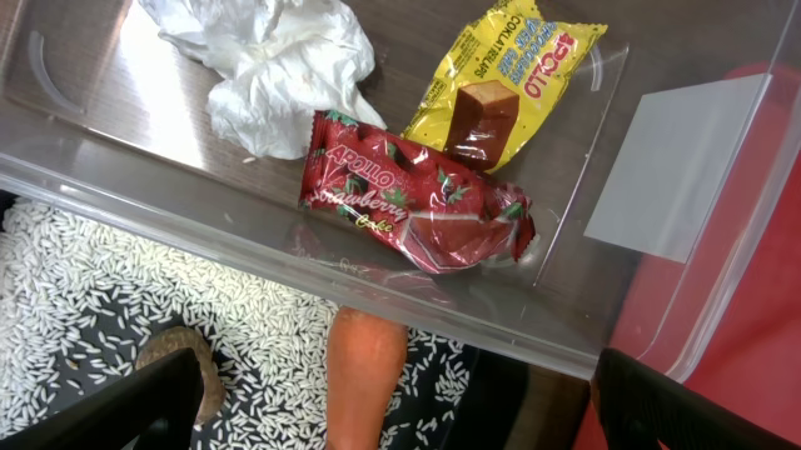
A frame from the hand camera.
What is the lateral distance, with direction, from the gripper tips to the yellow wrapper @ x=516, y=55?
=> Estimate: 0.054 metres to the right.
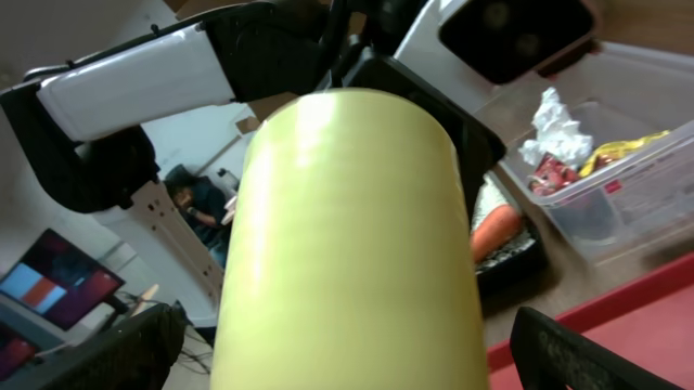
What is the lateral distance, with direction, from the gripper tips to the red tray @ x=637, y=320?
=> Estimate: 0.239 metres to the right.
